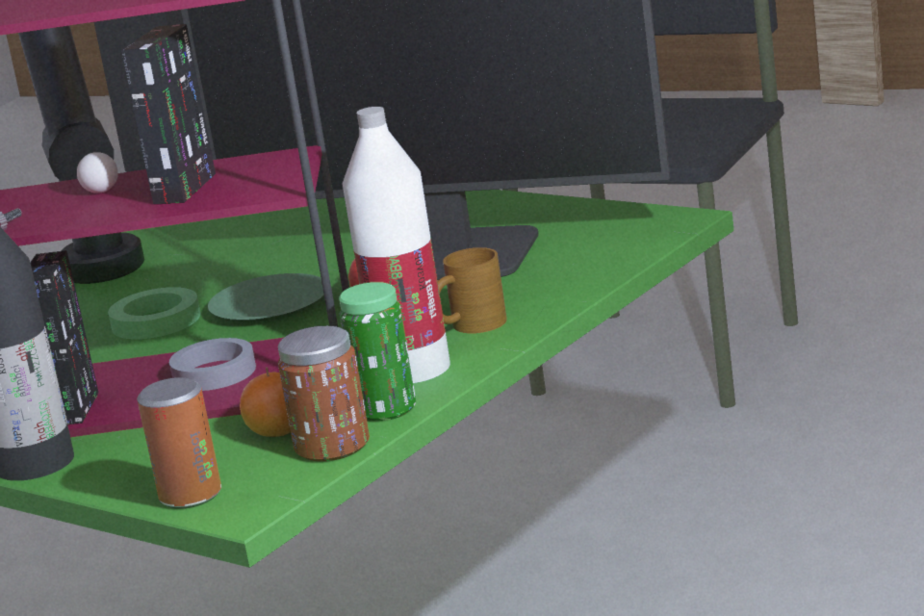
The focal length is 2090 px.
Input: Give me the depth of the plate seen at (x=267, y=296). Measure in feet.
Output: The plate seen at (x=267, y=296) sits 8.9 feet from the camera.
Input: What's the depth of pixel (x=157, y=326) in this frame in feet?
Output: The distance from the camera to pixel (x=157, y=326) is 8.6 feet.
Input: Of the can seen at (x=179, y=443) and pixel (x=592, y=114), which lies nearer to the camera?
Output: In this photo, of the can seen at (x=179, y=443) and pixel (x=592, y=114), the one closer to the camera is the can seen at (x=179, y=443).
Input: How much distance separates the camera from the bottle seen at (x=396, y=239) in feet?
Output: The bottle seen at (x=396, y=239) is at a depth of 7.6 feet.
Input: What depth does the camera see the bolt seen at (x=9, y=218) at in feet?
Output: The estimated depth of the bolt seen at (x=9, y=218) from the camera is 7.6 feet.
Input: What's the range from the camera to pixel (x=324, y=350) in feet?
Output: The range from the camera to pixel (x=324, y=350) is 7.1 feet.
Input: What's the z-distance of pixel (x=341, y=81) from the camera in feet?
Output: Measured from the camera, pixel (x=341, y=81) is 8.8 feet away.
